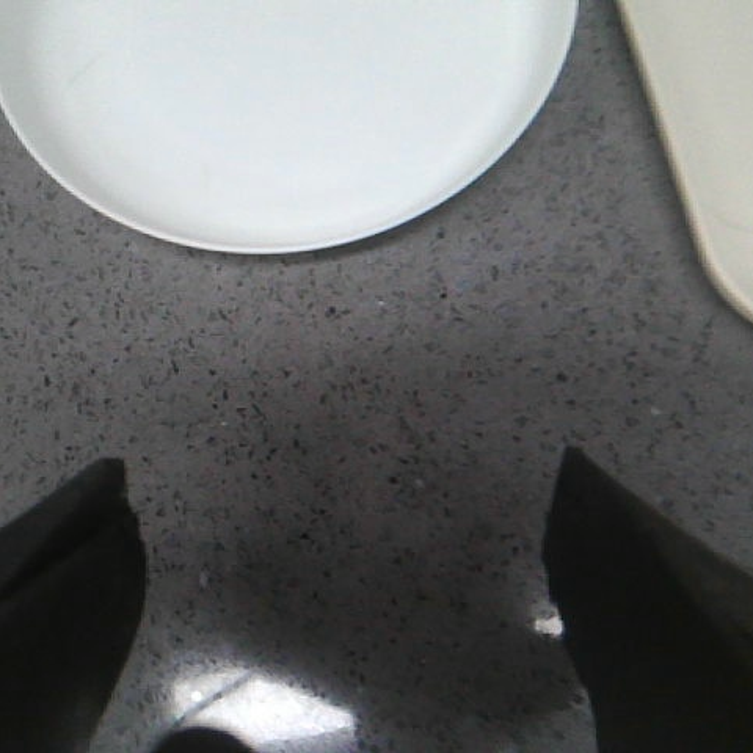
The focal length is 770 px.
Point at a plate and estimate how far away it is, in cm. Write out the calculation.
Location: (250, 126)
Edges: (13, 127), (526, 127)
Size in pixels = 526 − 13 = 513 px
Physical size ≈ 15.3 cm
Distance from the camera = focal length × physical size / size in pixels = 770 × 15.3 / 513 = 23.0 cm
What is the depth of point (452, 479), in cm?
21.1
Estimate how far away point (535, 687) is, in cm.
19.4
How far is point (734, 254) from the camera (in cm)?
21.8
